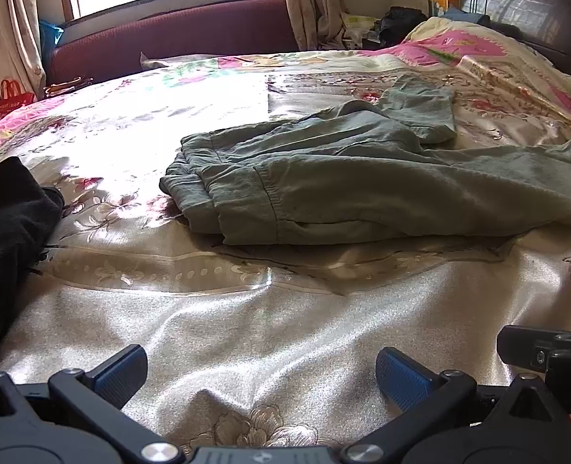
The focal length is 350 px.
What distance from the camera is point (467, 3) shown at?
3.997 ft

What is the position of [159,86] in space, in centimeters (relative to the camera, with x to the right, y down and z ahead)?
(-33.9, -41.2, 87.2)

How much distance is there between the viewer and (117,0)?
1834mm

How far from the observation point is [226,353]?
0.173m

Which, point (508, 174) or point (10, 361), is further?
point (508, 174)

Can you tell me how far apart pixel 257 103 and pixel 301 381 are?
0.541 metres

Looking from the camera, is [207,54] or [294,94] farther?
[207,54]

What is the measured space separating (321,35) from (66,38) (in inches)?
67.17

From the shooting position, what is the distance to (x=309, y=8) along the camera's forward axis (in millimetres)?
1907

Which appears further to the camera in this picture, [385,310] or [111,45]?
[111,45]

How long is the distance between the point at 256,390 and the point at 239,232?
0.408ft

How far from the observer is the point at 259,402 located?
13.6cm

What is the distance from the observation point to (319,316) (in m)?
0.199

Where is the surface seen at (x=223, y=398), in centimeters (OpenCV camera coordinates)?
(-2.6, 7.1, 13.7)

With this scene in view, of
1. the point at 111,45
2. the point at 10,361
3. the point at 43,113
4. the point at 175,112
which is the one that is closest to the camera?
the point at 10,361

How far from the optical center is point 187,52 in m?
1.919

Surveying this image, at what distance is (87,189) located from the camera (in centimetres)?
34.6

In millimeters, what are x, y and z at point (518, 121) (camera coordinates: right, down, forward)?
(464, -231, 560)

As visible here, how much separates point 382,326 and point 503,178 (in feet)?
0.661

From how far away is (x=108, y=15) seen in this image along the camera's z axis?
1.785 meters

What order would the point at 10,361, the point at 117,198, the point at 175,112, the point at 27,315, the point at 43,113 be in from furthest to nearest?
the point at 43,113 → the point at 175,112 → the point at 117,198 → the point at 27,315 → the point at 10,361

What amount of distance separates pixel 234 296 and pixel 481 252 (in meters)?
0.202

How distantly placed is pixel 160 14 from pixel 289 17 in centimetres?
82.2
